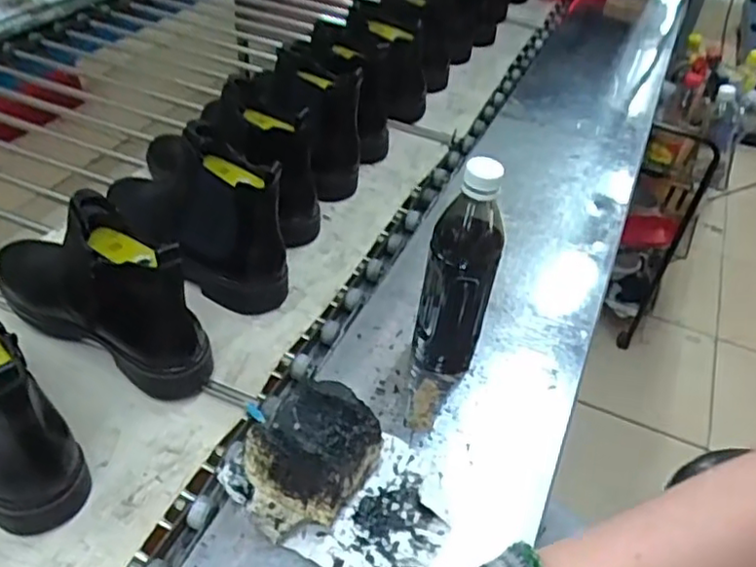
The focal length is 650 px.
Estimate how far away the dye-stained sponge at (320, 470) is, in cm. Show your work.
Endpoints: (309, 378), (309, 524)
True span ≈ 11.0 cm
Span in the image = 524 − 378 = 146 px
Distance = focal length × true span ÷ span in the image = 650 × 11.0 ÷ 146 = 49.0 cm
